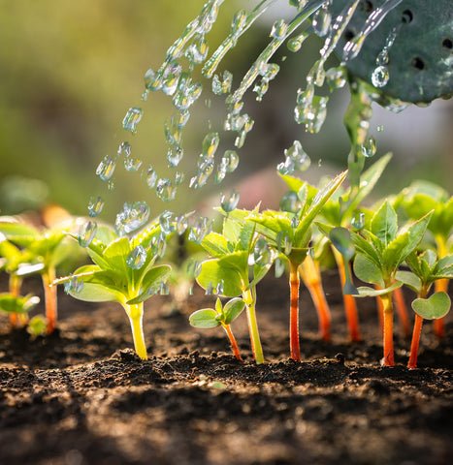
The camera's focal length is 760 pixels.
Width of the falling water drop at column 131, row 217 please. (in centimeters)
1 cm
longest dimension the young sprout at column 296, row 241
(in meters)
My estimate is 0.07 m.
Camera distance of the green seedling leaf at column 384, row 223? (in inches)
The camera is 12 in from the green seedling leaf at column 384, row 223.
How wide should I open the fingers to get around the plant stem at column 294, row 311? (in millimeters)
It measures about 4 mm.
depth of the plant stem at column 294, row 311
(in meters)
Approximately 0.30 m.
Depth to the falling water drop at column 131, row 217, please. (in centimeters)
Approximately 30 cm.
